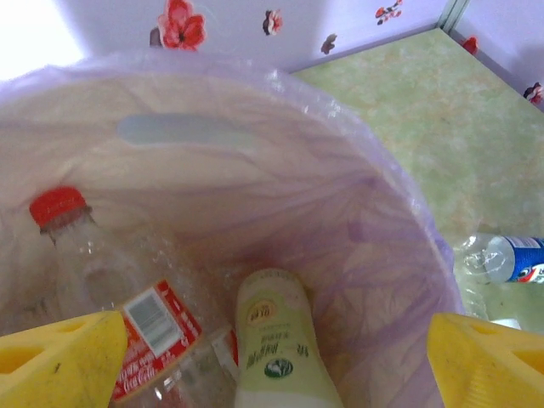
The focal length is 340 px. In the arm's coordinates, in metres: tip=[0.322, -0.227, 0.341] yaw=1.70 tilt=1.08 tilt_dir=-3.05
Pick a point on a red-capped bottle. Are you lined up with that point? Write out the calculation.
Red-capped bottle: pixel (64, 223)
Going straight down, the gripper lands at: (259, 386)
Offset right in the image ≈ -0.125 m
Offset up in the image ≈ 0.071 m
Image right, in the arm's axes = (cos(yaw), sin(yaw)) = (cos(1.70), sin(1.70)) = (-0.129, 0.992)
Image up, in the arm's axes = (-sin(yaw), cos(yaw)) = (-0.992, -0.129)
Move = offset right * image right + offset up * image up = -0.125 * (-0.129, 0.992) + 0.071 * (-0.992, -0.129) = (-0.054, -0.133) m
Goal = tip + move = (0.322, -0.227) + (-0.054, -0.133) = (0.268, -0.360) m
Length of the move = sqrt((-0.054)^2 + (-0.133)^2) = 0.144 m
Lined up (within 0.02 m)? 0.144 >= 0.02, so no
